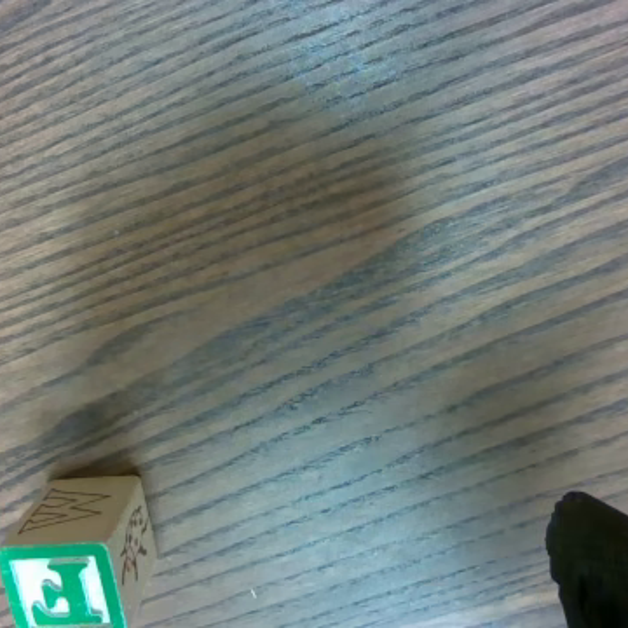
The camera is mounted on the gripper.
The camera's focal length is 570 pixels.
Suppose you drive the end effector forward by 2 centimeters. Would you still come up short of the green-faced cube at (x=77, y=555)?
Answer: Yes
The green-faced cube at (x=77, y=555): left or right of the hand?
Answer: left
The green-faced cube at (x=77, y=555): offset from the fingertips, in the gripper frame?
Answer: 5.0 centimeters to the left, 4.3 centimeters down, 3.0 centimeters forward
